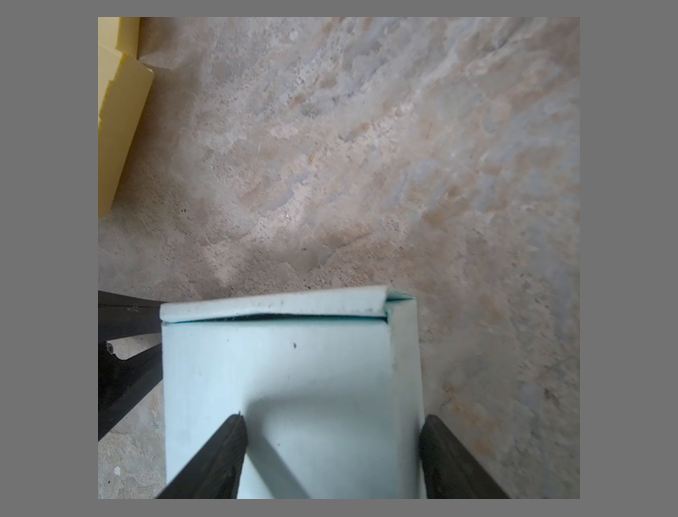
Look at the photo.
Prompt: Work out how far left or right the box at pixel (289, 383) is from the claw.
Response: Left: 0.011 m.

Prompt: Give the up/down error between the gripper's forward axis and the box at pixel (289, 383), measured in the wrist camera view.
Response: Up: 0.021 m.

